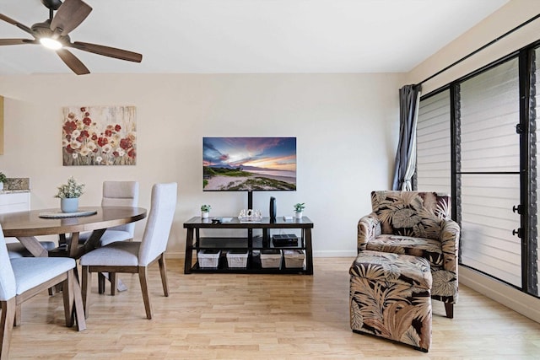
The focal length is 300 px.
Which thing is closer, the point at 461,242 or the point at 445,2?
the point at 445,2

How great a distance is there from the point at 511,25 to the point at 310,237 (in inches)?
98.6

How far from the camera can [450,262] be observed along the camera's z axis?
212 cm

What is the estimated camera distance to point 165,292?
8.44 feet

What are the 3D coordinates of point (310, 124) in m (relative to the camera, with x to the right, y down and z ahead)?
(0.52, -0.72, 3.85)

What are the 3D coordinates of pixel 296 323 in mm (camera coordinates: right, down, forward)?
(189, 1019, 2113)

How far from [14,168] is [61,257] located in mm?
2442

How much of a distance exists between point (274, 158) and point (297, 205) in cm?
62

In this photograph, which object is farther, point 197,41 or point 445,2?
point 197,41

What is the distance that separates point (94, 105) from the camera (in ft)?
12.5

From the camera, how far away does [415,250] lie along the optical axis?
7.44 feet

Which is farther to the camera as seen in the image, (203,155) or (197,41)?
(203,155)

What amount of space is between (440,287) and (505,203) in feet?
3.13

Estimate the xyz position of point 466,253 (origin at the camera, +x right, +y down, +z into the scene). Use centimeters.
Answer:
(193, 72, 293)

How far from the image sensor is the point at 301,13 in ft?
8.00

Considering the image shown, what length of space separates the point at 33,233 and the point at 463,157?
139 inches

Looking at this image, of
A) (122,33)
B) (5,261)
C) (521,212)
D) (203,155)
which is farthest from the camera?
(203,155)

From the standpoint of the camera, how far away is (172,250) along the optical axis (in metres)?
3.86

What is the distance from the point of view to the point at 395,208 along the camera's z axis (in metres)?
2.79

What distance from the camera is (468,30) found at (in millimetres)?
2758

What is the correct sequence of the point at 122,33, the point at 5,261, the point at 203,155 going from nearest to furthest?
the point at 5,261 → the point at 122,33 → the point at 203,155

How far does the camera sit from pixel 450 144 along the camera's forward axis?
309cm

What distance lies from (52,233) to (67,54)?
145 cm
